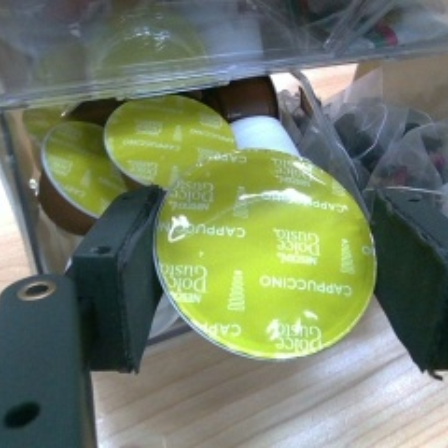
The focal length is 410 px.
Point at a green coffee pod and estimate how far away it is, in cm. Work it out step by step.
Position in the image: (264, 254)
Endpoints: (155, 254), (374, 254)
Size in pixels = 374 - 155 = 219 px
Physical size ~ 5.1 cm
Distance = focal length * physical size / size in pixels = 410 * 5.1 / 219 = 9.5 cm
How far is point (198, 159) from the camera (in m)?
0.16
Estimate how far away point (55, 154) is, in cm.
16.3
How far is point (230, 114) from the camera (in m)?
0.20
